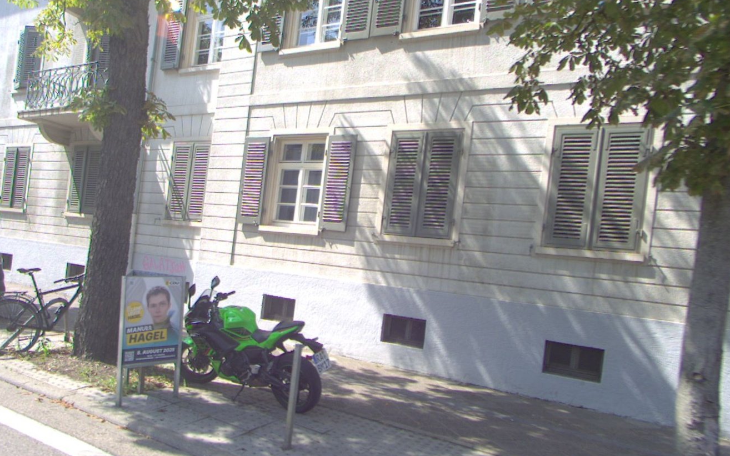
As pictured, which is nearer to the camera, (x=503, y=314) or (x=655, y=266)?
(x=655, y=266)

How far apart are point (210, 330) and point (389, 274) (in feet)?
13.2

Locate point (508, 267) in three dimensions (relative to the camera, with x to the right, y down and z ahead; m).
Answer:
(2.12, 0.58, 8.38)

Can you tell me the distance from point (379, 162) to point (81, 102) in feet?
16.0

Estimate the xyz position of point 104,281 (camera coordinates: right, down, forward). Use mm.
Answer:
(-3141, 608, 6332)

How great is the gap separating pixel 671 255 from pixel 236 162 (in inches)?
301

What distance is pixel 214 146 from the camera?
11388mm

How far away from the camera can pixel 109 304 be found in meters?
6.35

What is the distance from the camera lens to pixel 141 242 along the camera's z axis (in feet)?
40.6

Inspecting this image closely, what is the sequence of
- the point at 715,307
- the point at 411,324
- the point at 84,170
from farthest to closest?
the point at 84,170 → the point at 411,324 → the point at 715,307

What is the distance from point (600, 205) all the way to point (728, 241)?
4.32 meters

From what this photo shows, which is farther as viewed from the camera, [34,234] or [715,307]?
[34,234]

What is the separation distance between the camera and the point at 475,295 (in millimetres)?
8568

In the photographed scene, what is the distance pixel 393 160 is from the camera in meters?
9.45

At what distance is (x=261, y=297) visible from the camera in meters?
10.3

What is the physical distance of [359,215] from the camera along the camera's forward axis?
31.6 ft

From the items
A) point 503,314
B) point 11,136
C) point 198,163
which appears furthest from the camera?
point 11,136

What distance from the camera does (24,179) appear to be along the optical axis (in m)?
14.9

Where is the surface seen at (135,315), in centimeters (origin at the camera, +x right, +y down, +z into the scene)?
(-225, 82, 516)

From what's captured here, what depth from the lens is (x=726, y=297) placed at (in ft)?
12.1

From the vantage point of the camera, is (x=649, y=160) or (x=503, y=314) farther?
(x=503, y=314)

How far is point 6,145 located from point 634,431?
55.6 feet

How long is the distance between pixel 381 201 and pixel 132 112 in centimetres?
432
